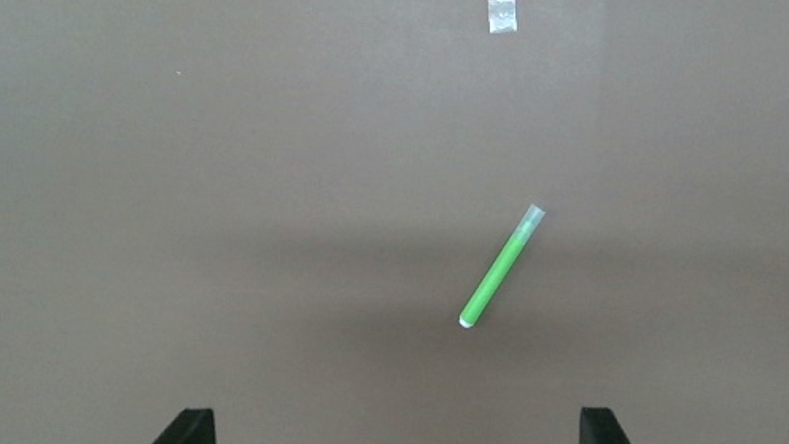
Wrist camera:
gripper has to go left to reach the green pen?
no
